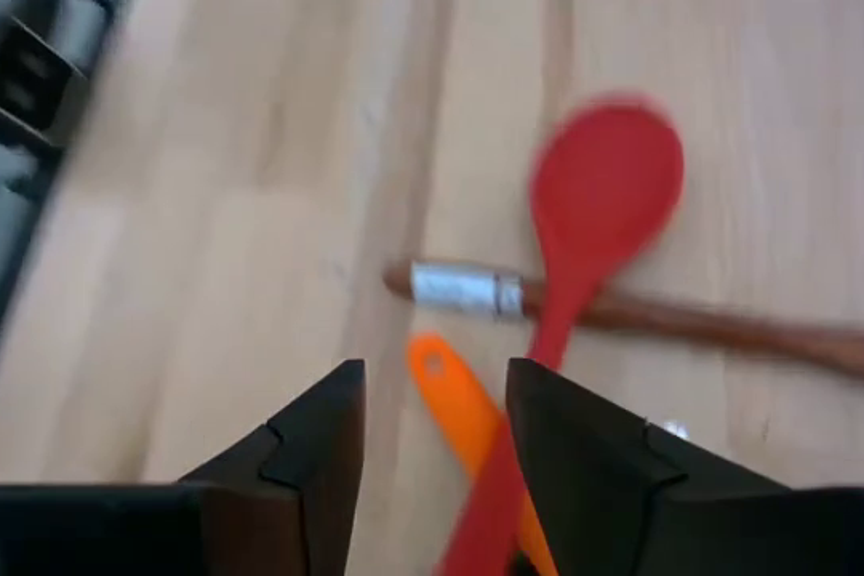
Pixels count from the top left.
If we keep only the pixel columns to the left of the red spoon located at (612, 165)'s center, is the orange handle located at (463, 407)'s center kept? Yes
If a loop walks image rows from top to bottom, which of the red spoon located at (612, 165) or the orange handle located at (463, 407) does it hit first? The red spoon
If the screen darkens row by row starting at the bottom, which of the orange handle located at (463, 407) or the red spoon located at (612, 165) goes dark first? The orange handle
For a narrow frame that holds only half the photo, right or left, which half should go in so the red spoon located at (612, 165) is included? Right
